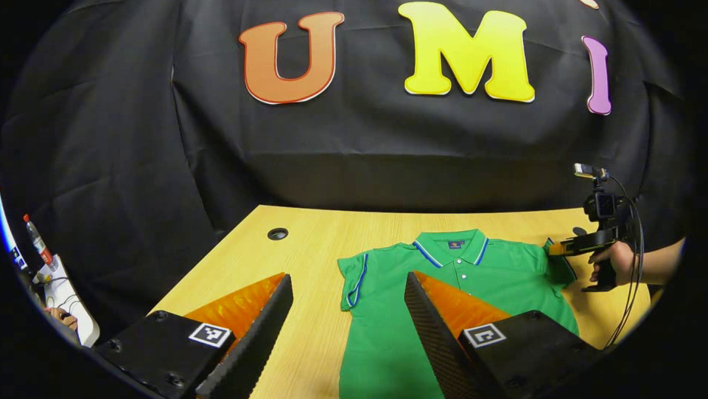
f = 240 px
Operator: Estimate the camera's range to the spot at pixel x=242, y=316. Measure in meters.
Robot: I'd say 0.092 m.
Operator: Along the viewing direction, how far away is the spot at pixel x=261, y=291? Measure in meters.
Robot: Estimated at 0.121 m.
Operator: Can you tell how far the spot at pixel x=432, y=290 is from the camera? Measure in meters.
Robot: Looks like 0.124 m.
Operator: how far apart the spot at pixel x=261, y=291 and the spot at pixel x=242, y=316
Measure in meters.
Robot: Straight line: 0.029 m.
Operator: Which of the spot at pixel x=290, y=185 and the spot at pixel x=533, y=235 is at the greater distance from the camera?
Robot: The spot at pixel x=290, y=185, by depth.
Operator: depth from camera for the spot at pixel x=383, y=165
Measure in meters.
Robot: Maybe 0.565 m.
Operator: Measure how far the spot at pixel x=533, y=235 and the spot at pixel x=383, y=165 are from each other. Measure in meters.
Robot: That's roughly 0.435 m.
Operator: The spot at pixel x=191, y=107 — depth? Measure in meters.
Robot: Around 0.511 m.
